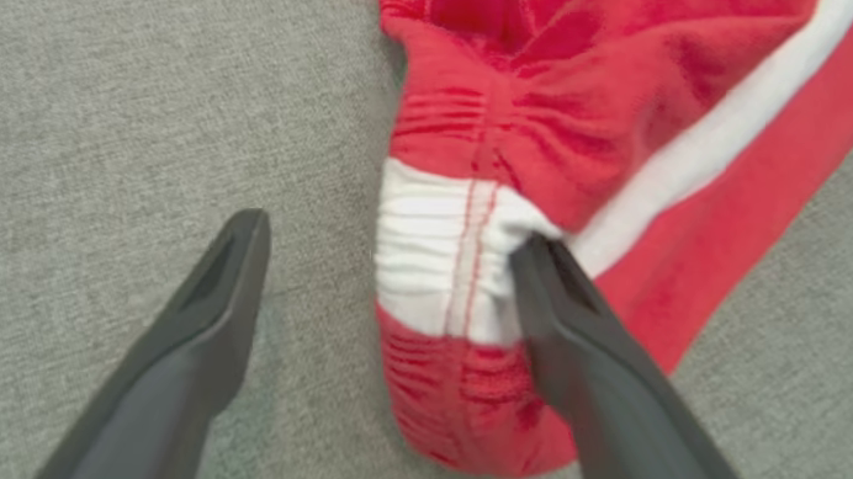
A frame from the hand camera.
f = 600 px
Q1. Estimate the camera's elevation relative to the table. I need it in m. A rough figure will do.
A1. 0.12 m

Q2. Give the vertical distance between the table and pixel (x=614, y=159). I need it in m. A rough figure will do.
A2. 0.05 m

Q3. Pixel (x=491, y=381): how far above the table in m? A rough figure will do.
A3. 0.03 m

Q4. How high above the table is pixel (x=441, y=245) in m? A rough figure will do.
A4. 0.04 m

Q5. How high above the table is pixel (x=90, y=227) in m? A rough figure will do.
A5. 0.00 m

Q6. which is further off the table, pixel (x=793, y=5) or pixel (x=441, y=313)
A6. Pixel (x=793, y=5)

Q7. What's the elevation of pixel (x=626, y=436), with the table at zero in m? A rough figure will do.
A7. 0.05 m

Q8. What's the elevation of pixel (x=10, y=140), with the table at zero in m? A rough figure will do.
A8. 0.00 m

